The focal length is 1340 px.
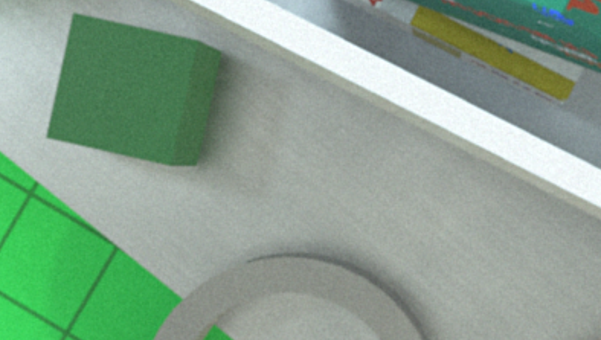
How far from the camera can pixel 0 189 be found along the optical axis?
48.3 centimetres

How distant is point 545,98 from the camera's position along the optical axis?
43.6 cm

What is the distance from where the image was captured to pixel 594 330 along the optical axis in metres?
0.46

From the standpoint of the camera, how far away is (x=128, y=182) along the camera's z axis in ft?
1.56

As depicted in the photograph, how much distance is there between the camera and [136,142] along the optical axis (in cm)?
43.3

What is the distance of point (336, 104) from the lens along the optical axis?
0.47 m
